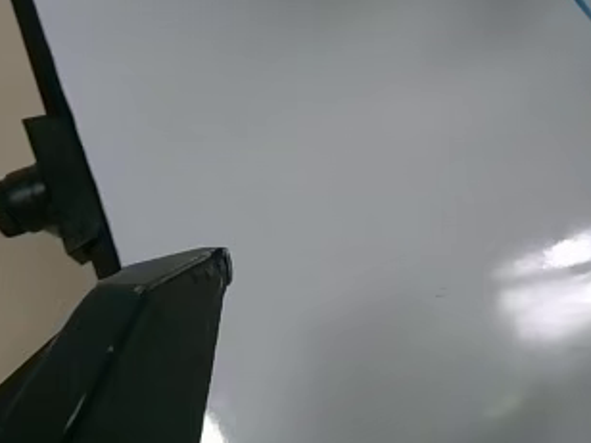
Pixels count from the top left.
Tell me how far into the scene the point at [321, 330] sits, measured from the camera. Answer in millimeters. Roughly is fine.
162 millimetres.

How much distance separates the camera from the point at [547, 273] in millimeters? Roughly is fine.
161 millimetres.

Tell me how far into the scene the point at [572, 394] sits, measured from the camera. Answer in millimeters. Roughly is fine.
153 millimetres.

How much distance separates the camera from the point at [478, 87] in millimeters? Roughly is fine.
174 millimetres.

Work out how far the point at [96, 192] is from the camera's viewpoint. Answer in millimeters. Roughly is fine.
174 millimetres.

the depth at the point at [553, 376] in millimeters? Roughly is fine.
155 millimetres.

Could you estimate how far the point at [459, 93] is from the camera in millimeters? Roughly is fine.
174 millimetres.

